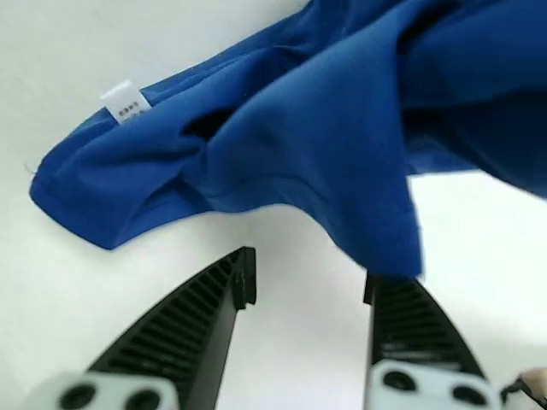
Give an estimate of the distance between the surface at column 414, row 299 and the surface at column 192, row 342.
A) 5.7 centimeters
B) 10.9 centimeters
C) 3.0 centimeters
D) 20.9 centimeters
A
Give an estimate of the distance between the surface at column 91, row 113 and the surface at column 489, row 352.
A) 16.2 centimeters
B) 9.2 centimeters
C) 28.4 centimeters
C
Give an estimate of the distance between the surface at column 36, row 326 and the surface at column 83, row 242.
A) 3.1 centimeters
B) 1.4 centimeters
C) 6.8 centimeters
C
